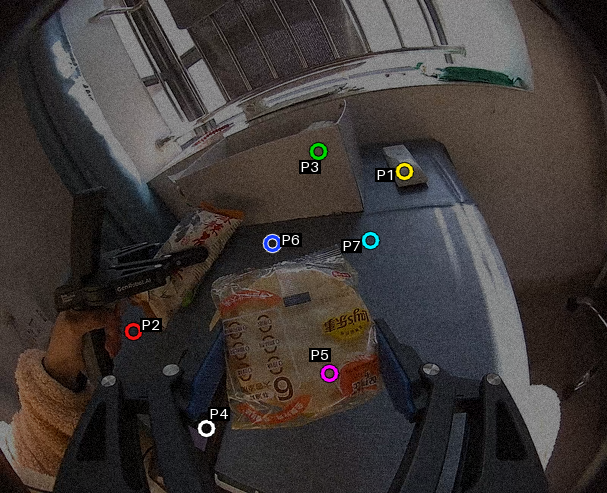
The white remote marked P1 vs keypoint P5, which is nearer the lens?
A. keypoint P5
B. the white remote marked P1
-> A
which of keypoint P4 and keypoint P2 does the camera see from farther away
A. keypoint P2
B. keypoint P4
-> A
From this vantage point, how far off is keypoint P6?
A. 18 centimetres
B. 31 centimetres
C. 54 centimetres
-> B
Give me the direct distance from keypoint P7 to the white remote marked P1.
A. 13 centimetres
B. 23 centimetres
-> A
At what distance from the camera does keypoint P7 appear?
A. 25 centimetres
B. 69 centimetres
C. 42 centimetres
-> A
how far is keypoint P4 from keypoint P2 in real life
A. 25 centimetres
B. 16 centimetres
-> A
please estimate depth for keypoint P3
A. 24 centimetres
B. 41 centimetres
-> A
